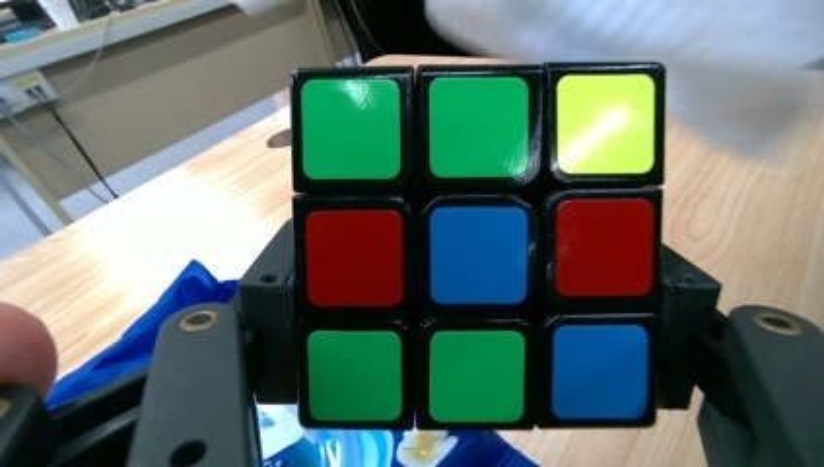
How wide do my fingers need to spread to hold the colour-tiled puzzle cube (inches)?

2.3 inches

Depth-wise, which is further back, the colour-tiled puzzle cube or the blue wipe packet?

The blue wipe packet

